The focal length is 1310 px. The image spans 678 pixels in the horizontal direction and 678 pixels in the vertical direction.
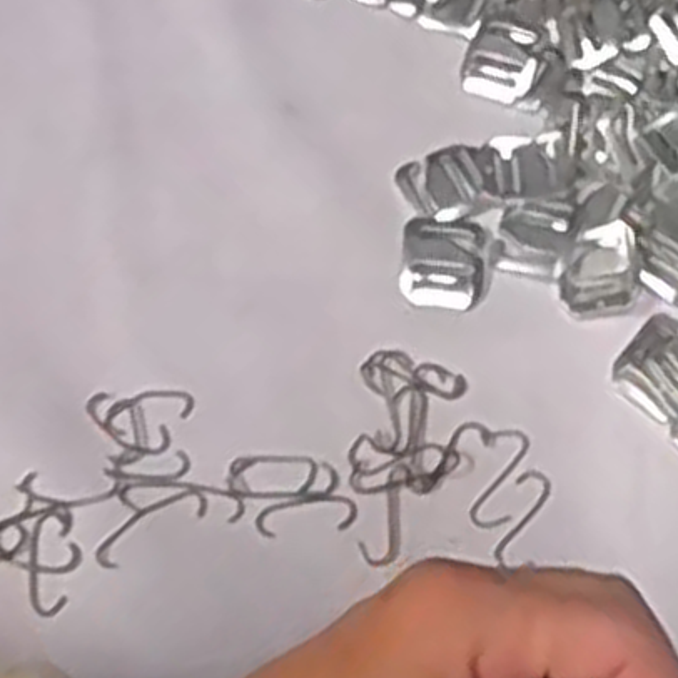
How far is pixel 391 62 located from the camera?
1.733 ft

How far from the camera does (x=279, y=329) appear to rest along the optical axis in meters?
0.486

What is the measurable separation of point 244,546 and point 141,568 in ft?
0.115

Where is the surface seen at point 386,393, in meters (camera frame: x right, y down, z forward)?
(0.017, 0.019, 0.472)

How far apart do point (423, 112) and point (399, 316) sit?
88mm

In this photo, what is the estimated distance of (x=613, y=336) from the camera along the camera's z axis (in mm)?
470

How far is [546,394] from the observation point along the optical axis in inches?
18.38

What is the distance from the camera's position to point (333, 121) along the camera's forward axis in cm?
52.2

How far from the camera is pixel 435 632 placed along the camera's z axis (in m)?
0.284

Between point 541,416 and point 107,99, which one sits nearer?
point 541,416

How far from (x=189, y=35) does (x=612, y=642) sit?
13.49 inches

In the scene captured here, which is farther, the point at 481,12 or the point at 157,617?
the point at 481,12

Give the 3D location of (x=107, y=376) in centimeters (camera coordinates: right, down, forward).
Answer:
(-8.3, 1.3, 48.4)

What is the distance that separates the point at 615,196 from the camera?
488 millimetres

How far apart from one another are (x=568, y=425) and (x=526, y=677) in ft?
0.617

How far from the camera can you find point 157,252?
506mm

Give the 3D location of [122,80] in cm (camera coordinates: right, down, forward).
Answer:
(-8.8, -10.6, 53.8)

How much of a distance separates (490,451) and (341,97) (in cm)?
16.0

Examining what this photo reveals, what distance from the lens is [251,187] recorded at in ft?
1.686

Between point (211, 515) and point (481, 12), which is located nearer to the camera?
point (211, 515)

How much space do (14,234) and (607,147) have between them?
0.230 m
